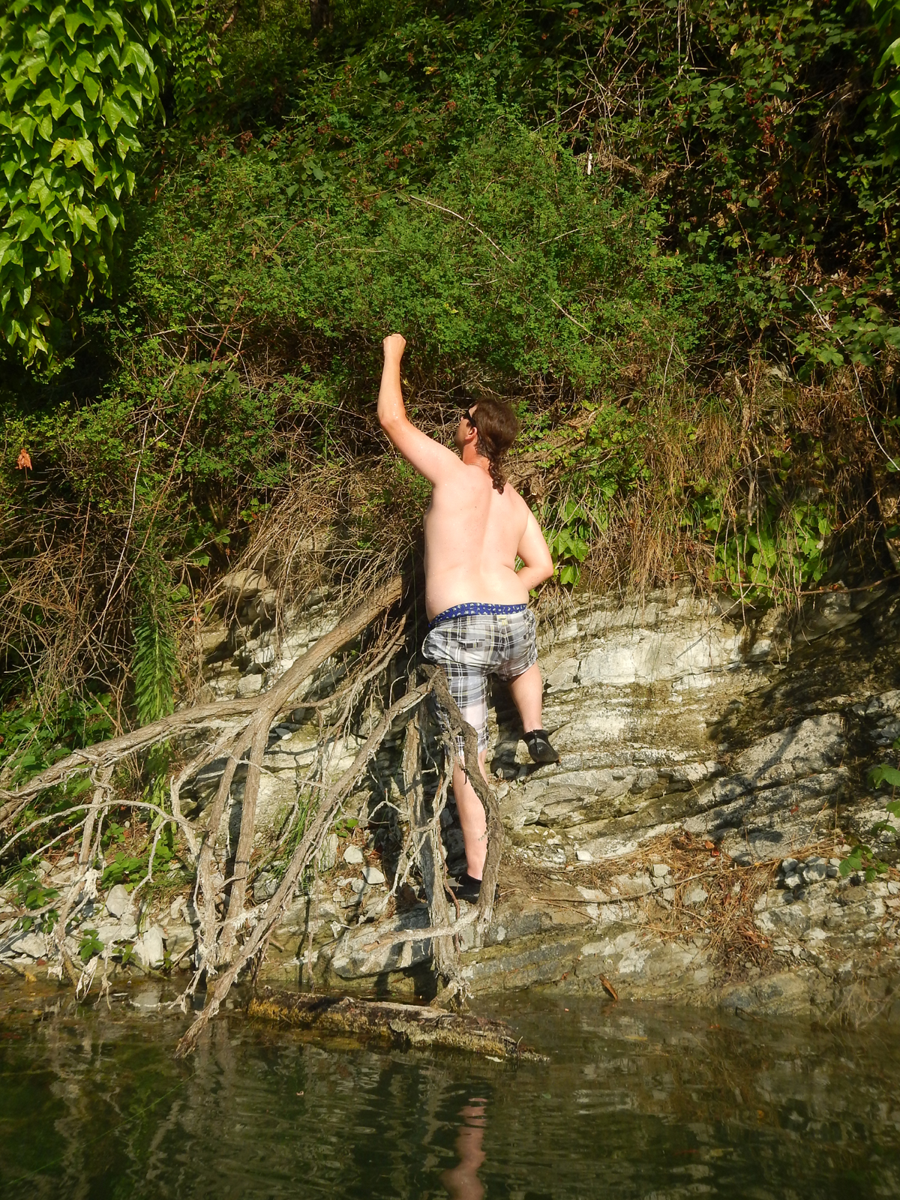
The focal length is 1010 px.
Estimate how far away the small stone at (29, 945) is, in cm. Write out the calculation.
Opposite edges: (11, 945), (46, 945)
True size ≈ 16.6 cm
Size in the image = 46 - 11 = 35 px
Distance from the camera = focal length × true size / size in the image = 1010 × 16.6 / 35 = 479.0 cm
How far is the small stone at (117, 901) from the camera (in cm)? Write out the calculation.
Opposite edges: (117, 884), (117, 918)
True size ≈ 16.7 cm
Size in the image = 918 - 884 = 34 px
Distance from the camera = focal length × true size / size in the image = 1010 × 16.7 / 34 = 496.1 cm
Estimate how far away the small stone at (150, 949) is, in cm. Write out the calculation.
Opposite edges: (153, 926), (153, 967)
True size ≈ 19.1 cm
Size in the image = 967 - 926 = 41 px
Distance from the camera = focal length × true size / size in the image = 1010 × 19.1 / 41 = 470.5 cm
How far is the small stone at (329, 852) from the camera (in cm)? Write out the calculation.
Opposite edges: (332, 833), (326, 870)
True size ≈ 18.6 cm
Size in the image = √((332 - 326)² + (870 - 833)²) = 37 px
Distance from the camera = focal length × true size / size in the image = 1010 × 18.6 / 37 = 507.7 cm
